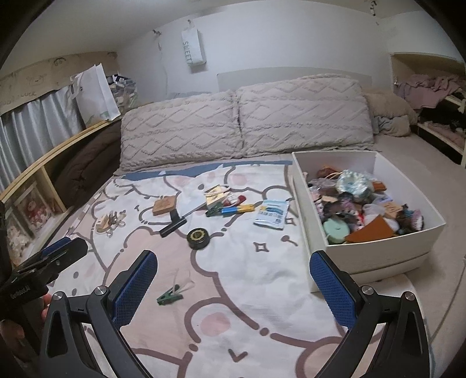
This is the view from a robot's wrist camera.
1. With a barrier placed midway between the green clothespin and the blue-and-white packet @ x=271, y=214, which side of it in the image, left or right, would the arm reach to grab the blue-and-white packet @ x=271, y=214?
Right
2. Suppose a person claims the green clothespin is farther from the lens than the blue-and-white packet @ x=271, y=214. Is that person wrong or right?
Wrong
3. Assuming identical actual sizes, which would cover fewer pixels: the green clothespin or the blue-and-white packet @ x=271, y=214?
The blue-and-white packet
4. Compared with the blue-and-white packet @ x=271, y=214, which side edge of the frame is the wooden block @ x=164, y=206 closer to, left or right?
Left
